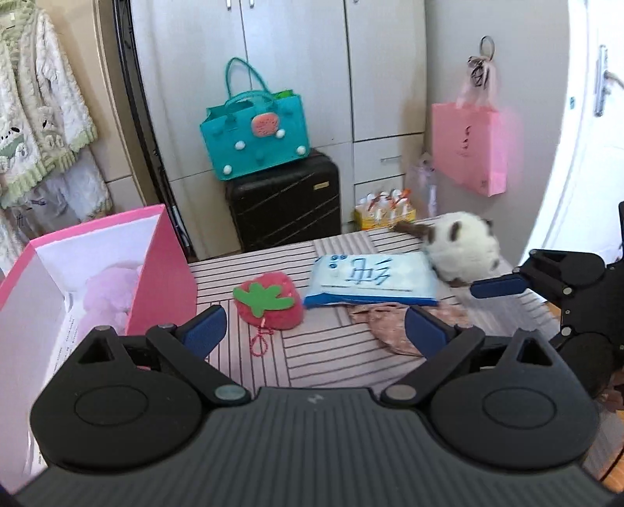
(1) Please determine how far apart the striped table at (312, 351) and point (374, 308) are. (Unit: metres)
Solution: 0.064
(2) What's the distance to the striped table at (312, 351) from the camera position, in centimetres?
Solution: 23.3
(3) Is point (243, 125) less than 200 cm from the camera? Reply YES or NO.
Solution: YES
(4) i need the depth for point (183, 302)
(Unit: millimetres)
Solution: 239
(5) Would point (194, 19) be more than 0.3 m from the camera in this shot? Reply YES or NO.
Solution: YES
